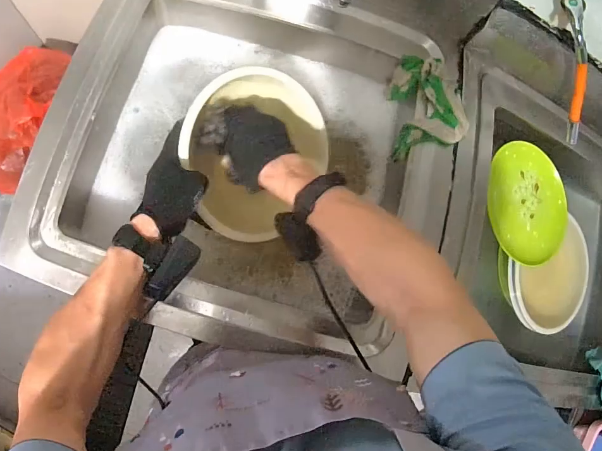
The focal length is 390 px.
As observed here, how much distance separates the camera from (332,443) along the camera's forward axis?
0.766 feet

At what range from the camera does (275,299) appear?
60.0cm

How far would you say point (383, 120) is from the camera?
66.2 cm

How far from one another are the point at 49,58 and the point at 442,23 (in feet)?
3.196

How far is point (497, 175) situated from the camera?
0.637 m

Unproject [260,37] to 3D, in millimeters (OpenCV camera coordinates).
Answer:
(-62, -334, 632)

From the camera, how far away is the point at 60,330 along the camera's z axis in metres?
0.314

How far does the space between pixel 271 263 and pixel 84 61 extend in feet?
1.391

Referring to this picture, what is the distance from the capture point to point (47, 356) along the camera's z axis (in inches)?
11.54

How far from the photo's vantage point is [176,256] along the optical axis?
39.5 cm

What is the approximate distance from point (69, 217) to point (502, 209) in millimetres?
702

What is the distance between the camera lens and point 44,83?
0.746 m

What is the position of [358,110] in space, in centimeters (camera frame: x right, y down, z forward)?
(10.5, -20.0, 66.0)

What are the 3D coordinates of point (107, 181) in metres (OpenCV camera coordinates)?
(-0.307, -0.070, 0.565)

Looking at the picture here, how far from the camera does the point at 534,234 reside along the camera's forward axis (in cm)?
64.3

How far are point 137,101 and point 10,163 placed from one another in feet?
1.478
